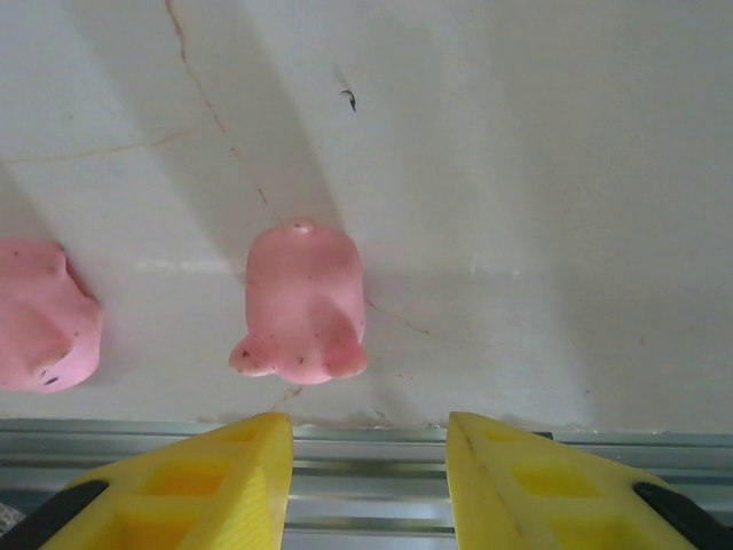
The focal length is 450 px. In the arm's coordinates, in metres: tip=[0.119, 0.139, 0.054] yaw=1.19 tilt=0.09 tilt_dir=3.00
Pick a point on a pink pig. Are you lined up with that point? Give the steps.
Pink pig: pixel (304, 308)
Spot straight below the gripper: (373, 332)
Gap right in the picture ≈ -0.016 m
Gap up in the picture ≈ 0.021 m
Picture right, in the arm's axes = (cos(yaw), sin(yaw)) = (cos(1.19), sin(1.19)) = (0.372, 0.928)
Picture up, in the arm's axes = (-sin(yaw), cos(yaw)) = (-0.928, 0.372)
Move = gap right · picture right + gap up · picture up = -0.016 · (0.372, 0.928) + 0.021 · (-0.928, 0.372) = (-0.025, -0.007) m
Target = tip + move = (0.119, 0.139) + (-0.025, -0.007) = (0.094, 0.132) m
Distance to move = √((-0.025)² + (-0.007)²) = 0.026 m
Lined up (within 0.02 m)? 0.026 ≥ 0.02, so no
